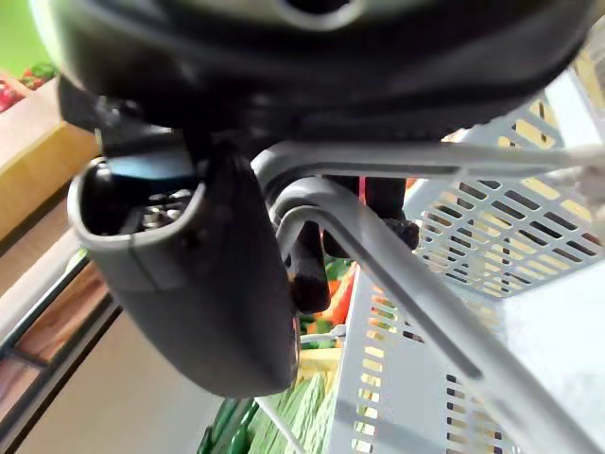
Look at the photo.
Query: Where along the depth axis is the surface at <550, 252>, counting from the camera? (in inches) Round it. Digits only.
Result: 10
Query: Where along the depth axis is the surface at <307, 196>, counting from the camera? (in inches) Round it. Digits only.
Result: 3
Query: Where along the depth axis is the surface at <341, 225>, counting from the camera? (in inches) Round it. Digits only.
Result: 3
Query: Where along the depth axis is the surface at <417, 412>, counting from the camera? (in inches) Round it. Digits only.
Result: 10
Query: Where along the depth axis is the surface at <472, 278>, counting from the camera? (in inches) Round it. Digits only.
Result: 11
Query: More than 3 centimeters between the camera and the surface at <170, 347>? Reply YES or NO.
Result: YES.
